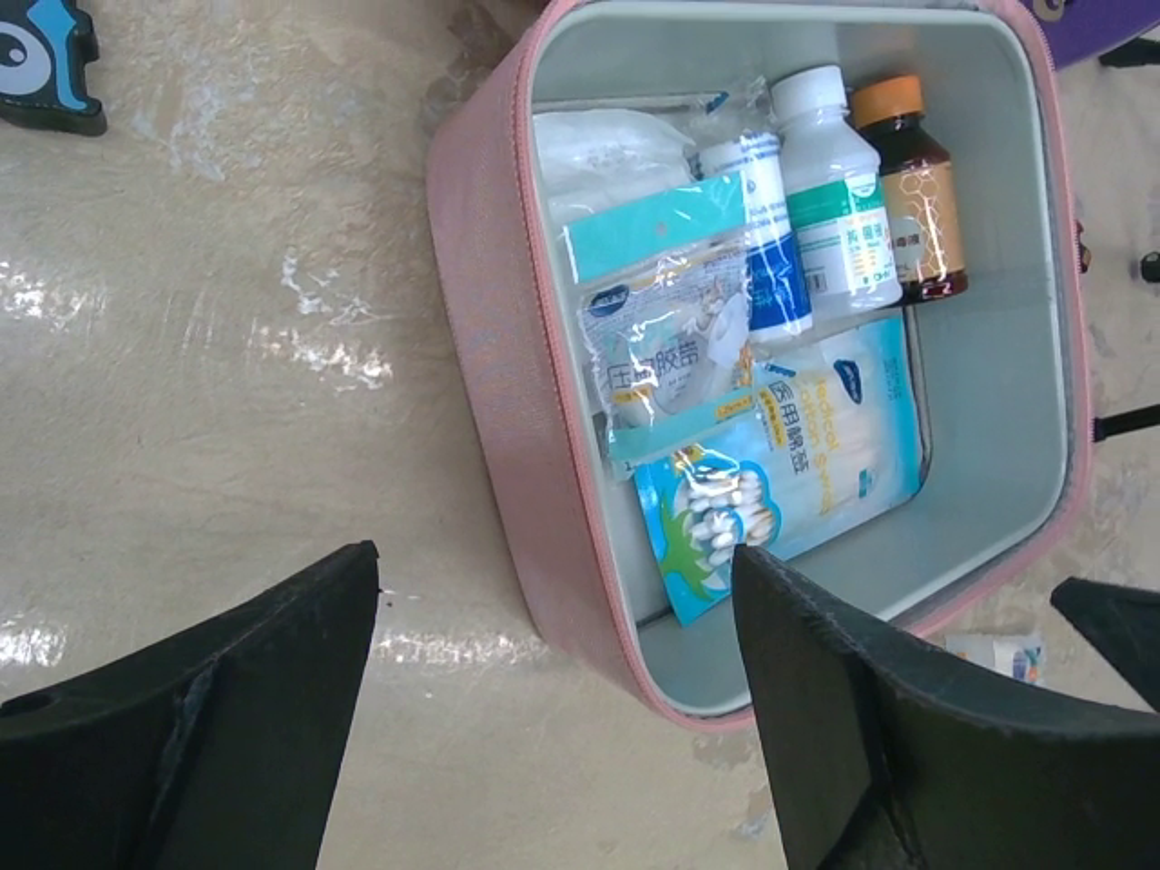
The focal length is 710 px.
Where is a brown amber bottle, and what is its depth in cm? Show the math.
Location: (916, 209)
Edge pixels: (884, 80), (946, 296)
Span in pixels = sqrt((946 - 884)^2 + (296 - 80)^2) = 225 px
Actual span: about 9.9 cm
Distance = focal length * actual span / span in pixels = 710 * 9.9 / 225 = 31.2 cm
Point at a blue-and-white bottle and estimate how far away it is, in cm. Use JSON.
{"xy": [771, 236], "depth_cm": 27.8}
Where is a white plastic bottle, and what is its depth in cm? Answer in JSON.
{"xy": [838, 200], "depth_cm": 28.5}
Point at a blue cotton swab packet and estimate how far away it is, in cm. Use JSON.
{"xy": [780, 463], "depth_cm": 30.9}
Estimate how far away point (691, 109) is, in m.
0.27
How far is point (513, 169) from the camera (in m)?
0.18
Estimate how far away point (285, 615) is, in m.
0.10
